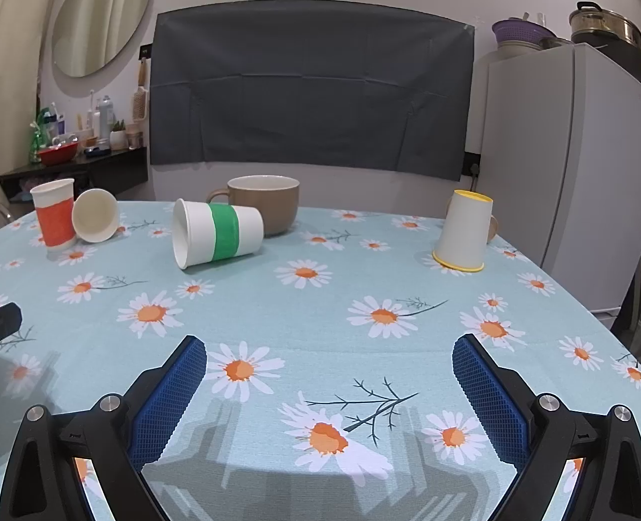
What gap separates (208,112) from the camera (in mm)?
925

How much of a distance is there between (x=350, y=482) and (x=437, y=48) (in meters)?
1.151

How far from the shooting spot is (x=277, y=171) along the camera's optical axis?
39.84 inches

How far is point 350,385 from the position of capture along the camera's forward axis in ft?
0.613

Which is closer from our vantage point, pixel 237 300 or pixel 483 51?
pixel 237 300

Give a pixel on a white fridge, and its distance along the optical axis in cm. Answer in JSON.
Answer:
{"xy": [572, 159], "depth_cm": 50.7}

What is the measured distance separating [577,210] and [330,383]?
702 mm

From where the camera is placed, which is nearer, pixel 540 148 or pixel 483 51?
pixel 540 148

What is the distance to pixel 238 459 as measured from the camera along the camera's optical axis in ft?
0.429

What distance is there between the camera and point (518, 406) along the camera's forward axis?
0.064m

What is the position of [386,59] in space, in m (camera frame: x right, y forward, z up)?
(0.215, 0.841, 0.660)

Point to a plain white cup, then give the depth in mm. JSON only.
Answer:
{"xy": [96, 215], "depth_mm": 345}

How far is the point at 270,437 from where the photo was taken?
147mm

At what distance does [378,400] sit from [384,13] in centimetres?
110.7

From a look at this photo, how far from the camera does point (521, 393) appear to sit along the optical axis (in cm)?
6.9

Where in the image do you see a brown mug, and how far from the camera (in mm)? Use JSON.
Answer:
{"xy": [262, 203], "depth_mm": 368}

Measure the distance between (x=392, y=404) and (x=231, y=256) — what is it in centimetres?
22.9

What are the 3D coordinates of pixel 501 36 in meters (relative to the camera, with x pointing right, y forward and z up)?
(0.596, 0.678, 0.734)

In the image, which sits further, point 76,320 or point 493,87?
point 493,87

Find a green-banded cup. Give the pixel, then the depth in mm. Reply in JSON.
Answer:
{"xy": [219, 233], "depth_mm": 296}

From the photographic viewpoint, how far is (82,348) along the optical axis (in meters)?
0.178

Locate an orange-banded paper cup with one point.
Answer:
[55, 214]
